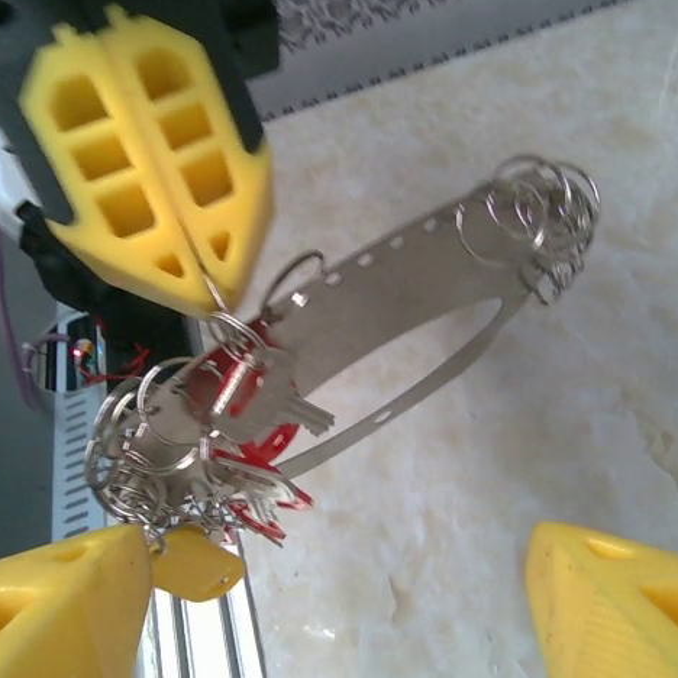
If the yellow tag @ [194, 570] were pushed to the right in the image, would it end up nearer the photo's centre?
Yes
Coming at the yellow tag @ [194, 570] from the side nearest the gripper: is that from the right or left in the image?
Right
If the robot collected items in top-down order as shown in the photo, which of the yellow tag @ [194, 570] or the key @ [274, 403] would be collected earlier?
The key
